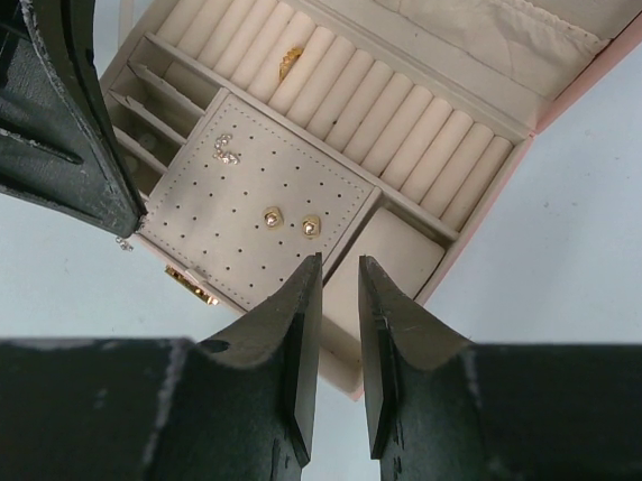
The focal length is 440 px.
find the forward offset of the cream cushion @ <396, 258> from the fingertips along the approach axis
0.047 meters
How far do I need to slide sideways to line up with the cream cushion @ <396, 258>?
right: 0.029 meters
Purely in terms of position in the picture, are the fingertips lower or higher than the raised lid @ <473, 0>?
lower
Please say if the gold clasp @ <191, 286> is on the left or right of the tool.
left
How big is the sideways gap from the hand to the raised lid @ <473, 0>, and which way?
right: 0.060 meters
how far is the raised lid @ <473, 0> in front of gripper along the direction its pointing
0.119 meters
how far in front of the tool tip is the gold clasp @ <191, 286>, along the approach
0.043 meters
